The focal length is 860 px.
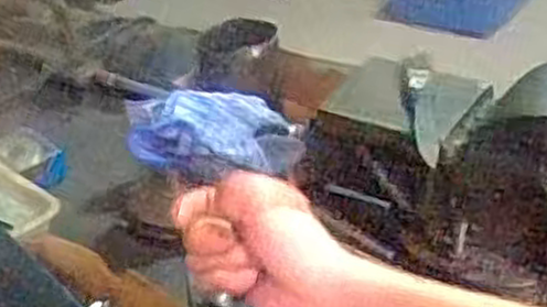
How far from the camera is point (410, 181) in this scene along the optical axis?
2.144 feet

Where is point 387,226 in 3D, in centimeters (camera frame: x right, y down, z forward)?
(8.8, 5.7, 68.2)

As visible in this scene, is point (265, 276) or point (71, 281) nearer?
point (265, 276)

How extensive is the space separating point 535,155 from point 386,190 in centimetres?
11.7

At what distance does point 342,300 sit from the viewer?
0.462 meters

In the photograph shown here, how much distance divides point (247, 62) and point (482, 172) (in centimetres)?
30.4

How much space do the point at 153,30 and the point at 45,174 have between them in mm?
345

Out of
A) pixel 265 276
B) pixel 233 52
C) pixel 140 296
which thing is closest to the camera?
pixel 265 276

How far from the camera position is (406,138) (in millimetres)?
641

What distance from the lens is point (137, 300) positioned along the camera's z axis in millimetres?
603

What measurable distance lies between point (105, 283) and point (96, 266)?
0.047ft

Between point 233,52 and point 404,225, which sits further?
point 233,52

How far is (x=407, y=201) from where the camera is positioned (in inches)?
26.13

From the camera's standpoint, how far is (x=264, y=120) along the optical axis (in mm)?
740

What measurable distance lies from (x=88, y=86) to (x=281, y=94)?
0.765 feet

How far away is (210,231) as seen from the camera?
47.2cm

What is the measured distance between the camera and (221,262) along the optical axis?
0.468 m

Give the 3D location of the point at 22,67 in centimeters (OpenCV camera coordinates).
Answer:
(-29.4, -10.1, 98.7)

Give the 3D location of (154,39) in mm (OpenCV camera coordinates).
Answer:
(-149, -144, 1073)

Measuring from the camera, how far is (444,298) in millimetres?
461

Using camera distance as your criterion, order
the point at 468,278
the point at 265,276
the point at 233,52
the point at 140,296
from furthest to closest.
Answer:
the point at 233,52
the point at 468,278
the point at 140,296
the point at 265,276

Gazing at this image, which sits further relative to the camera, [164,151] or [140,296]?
[164,151]
